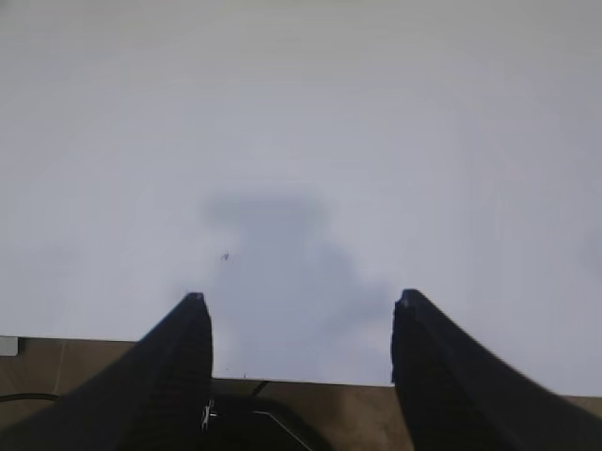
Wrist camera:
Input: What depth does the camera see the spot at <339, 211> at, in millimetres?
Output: 402
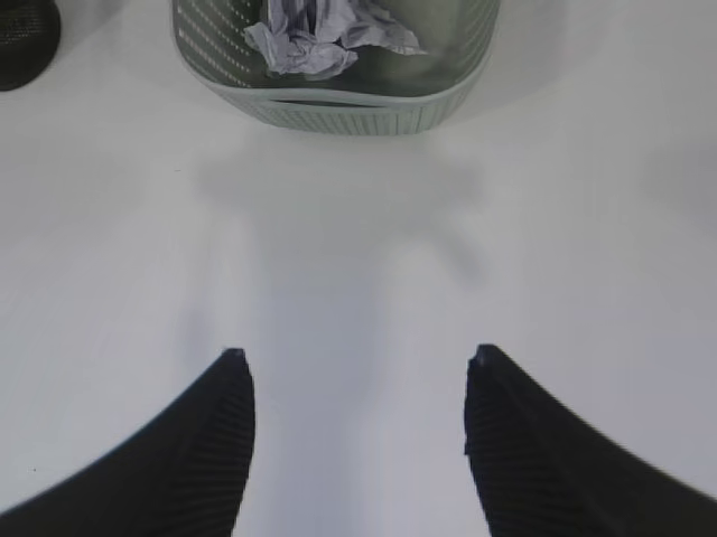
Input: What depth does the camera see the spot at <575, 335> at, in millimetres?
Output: 312
